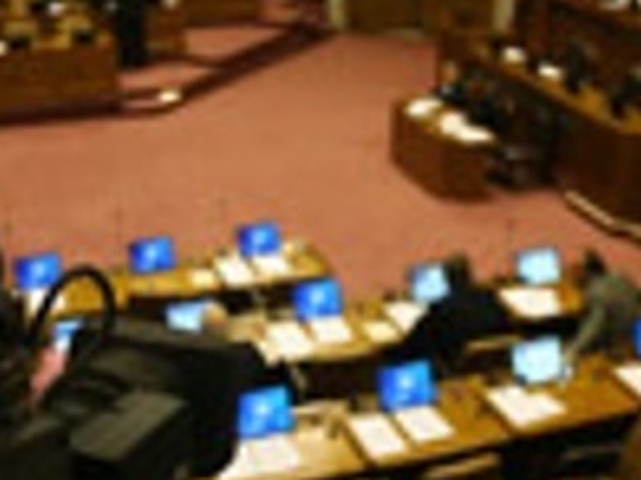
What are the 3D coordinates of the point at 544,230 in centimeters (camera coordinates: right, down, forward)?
(220, -9, 1168)

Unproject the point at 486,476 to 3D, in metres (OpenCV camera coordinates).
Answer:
(0.87, 1.23, 6.17)

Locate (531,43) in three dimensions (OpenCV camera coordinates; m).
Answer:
(2.98, -2.76, 16.90)

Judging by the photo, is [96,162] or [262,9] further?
[262,9]

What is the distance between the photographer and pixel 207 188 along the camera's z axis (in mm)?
12893

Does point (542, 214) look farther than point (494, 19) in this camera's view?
No

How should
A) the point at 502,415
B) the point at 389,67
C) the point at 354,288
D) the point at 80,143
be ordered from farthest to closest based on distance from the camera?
the point at 389,67 → the point at 80,143 → the point at 354,288 → the point at 502,415

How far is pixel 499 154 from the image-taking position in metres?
12.6

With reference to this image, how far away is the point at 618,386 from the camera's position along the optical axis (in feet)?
23.9

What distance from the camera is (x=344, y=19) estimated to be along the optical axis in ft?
65.5

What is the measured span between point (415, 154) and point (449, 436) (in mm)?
6530

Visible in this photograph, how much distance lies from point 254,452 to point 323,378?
122 centimetres

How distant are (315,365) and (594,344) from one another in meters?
1.85

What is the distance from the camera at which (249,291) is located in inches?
346

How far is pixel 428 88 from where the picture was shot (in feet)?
55.7

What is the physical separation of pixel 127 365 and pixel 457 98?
11681mm

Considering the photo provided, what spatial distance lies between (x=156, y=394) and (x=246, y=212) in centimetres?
1049

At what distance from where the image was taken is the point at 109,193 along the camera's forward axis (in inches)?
499

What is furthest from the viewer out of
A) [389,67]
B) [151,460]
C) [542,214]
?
[389,67]

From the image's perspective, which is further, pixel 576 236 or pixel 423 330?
pixel 576 236

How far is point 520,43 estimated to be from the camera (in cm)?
1618

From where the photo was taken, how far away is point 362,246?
11.2 meters

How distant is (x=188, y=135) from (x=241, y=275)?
6219 mm
